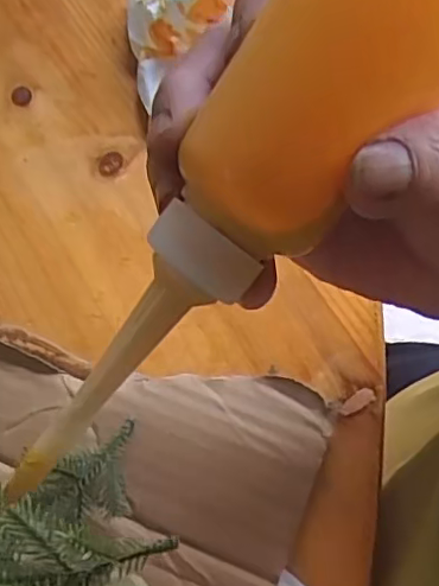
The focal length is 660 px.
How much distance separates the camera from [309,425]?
0.291 metres

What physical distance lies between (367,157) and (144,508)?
189mm

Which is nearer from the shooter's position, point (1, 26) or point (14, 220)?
point (14, 220)

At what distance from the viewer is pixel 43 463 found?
7.01 inches

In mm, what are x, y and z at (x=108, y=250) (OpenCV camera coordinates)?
(-57, -21, 335)

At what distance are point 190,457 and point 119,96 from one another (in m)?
0.207

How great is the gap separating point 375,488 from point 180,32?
10.12 inches

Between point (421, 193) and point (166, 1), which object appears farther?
point (166, 1)

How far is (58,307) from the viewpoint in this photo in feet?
1.061

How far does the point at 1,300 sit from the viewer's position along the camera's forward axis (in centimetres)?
32.5

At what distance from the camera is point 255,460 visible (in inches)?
11.19

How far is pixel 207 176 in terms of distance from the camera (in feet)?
0.521

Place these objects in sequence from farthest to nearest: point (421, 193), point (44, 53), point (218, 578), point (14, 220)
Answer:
point (44, 53) → point (14, 220) → point (218, 578) → point (421, 193)

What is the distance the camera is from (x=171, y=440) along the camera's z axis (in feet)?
0.936

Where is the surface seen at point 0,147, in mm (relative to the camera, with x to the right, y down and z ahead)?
(-121, -80, 364)

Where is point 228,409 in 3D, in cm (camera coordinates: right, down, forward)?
(0.4, 5.2, 29.3)

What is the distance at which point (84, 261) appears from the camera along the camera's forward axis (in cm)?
33.3

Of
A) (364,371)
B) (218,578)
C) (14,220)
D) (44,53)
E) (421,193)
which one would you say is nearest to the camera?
(421,193)

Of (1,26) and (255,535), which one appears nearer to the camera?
(255,535)

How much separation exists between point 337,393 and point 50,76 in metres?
0.241

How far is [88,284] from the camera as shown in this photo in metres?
0.328

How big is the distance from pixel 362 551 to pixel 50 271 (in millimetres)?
196

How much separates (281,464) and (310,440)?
0.054 ft
